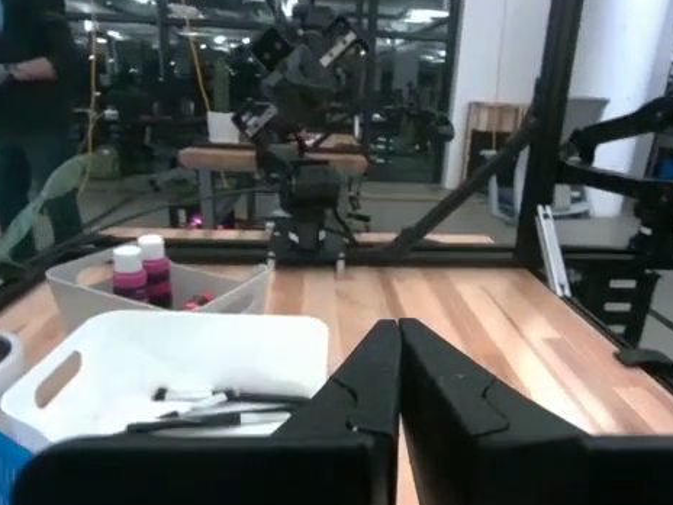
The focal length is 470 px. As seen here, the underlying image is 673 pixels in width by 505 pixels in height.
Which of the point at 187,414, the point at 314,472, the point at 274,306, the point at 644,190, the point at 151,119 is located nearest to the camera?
the point at 314,472

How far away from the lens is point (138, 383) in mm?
417

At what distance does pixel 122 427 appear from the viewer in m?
0.378

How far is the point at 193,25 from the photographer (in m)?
3.798

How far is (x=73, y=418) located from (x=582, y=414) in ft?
1.385

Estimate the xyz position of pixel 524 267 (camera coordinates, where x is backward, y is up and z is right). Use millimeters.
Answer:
(-765, -25, 313)

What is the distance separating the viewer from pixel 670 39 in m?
3.689

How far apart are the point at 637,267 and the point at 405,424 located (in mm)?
836

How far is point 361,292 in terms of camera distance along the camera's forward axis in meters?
0.654

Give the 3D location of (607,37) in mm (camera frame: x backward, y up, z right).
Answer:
(-3626, 1717, 2155)

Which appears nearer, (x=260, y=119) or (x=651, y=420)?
(x=651, y=420)

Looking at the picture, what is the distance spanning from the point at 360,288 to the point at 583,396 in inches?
12.72

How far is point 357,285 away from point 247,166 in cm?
137.8

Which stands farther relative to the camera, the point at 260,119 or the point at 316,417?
the point at 260,119

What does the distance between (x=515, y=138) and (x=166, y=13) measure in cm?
384.3

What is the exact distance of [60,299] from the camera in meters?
0.472

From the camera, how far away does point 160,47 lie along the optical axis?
12.360 ft

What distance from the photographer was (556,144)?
0.688m

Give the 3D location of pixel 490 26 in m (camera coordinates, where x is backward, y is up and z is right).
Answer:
(-4.007, 1.954, 1.339)

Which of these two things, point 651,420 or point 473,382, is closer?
point 473,382

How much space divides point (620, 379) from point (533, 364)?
86 mm

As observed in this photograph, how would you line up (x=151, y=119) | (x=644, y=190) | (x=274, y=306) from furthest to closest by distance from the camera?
(x=151, y=119), (x=644, y=190), (x=274, y=306)

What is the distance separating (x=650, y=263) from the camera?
768 millimetres
